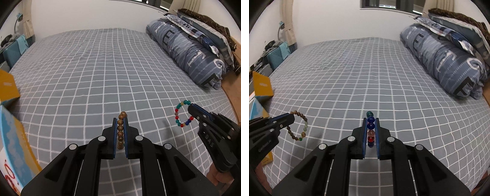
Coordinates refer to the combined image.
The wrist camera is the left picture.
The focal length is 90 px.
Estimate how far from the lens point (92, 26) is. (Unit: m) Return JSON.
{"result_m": 0.741}
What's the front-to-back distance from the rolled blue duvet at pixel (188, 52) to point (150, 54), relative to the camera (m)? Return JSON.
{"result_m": 0.173}
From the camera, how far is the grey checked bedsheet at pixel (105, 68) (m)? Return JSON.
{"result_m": 0.411}
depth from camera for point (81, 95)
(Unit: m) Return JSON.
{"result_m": 0.289}
